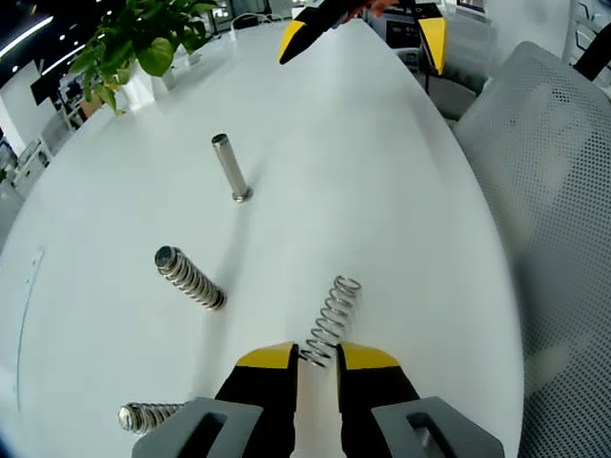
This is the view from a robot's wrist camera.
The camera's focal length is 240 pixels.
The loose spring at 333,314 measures 1.8 cm across.
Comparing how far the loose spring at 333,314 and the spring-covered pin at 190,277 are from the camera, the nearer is the spring-covered pin.
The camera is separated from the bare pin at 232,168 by 15.8 cm.
